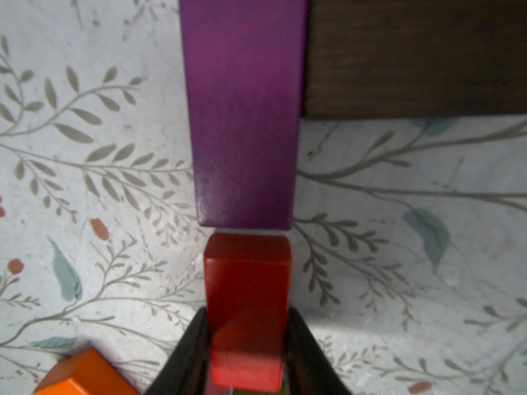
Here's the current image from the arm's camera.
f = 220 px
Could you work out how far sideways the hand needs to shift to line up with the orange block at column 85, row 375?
For the orange block at column 85, row 375: 0.079m left.

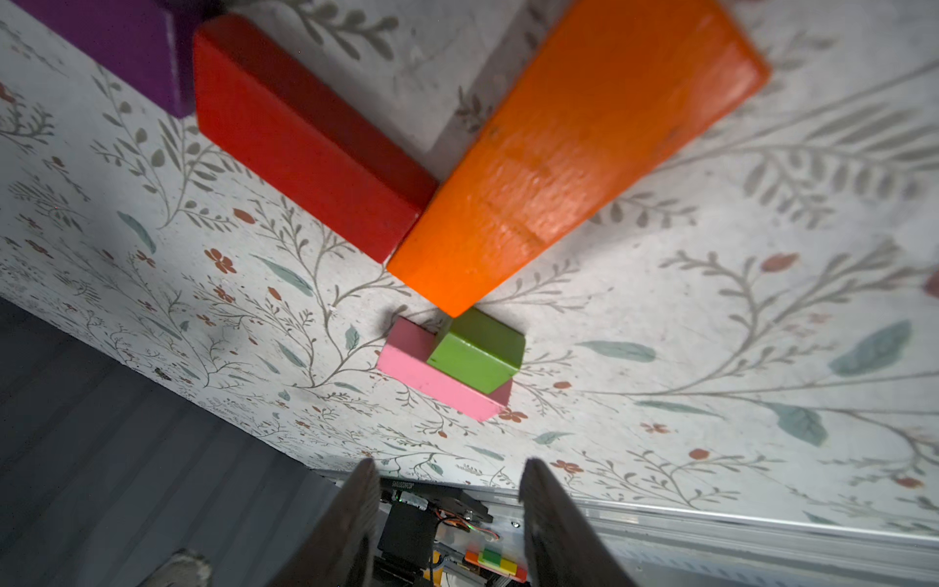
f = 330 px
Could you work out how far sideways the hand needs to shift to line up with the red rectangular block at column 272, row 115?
For the red rectangular block at column 272, row 115: 0.044m left.

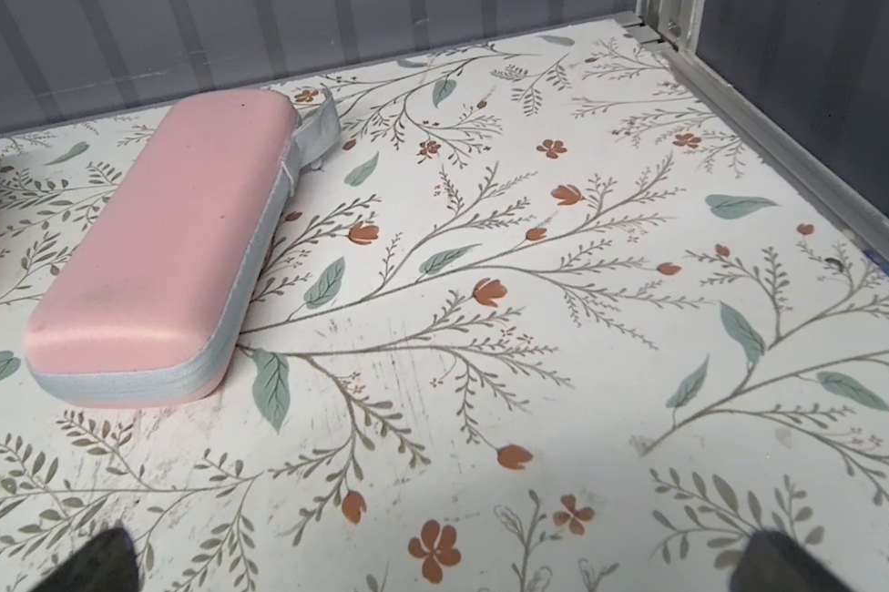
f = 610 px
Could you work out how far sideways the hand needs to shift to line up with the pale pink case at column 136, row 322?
For the pale pink case at column 136, row 322: 0.115m left.

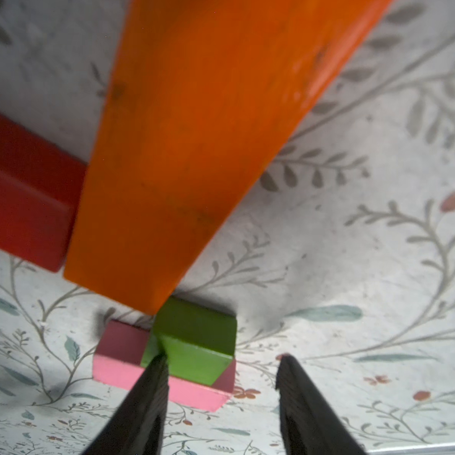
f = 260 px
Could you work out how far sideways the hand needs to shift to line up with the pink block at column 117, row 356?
For the pink block at column 117, row 356: 0.046m left.

